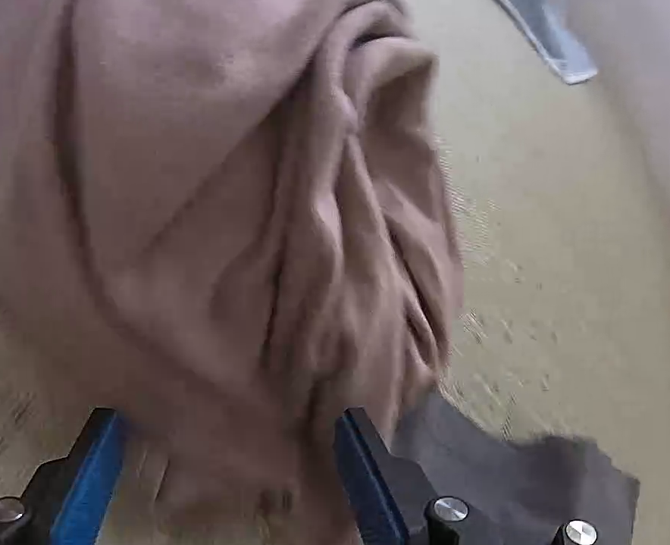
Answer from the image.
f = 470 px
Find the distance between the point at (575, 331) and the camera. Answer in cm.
41.6 cm
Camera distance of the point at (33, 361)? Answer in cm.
13.4 cm
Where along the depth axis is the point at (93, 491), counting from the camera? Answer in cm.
8.5 cm
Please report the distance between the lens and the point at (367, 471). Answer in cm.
9.7 cm
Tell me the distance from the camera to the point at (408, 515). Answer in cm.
8.0 cm
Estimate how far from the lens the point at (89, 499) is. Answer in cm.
8.1 cm
